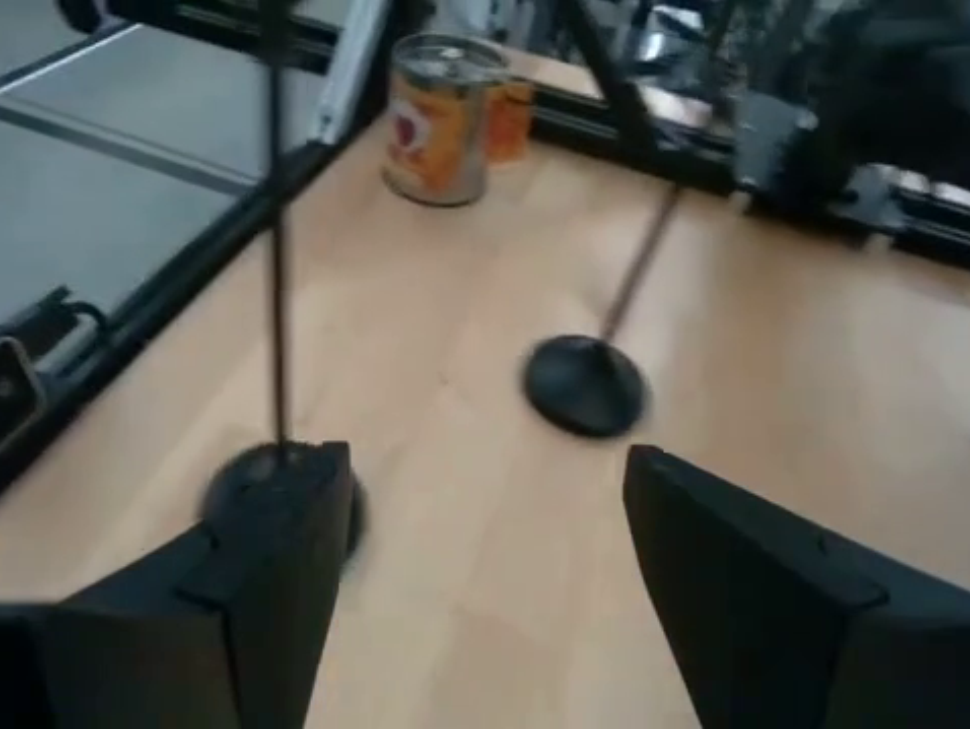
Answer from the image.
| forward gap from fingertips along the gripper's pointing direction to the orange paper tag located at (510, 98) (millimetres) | 349 |
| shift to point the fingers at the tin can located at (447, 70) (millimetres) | 3 to the left / 81 up |
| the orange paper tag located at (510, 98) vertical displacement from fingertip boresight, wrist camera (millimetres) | 65 up |
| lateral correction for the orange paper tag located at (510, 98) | right |
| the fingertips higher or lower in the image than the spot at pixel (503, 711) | higher |
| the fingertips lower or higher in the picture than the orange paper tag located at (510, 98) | lower |
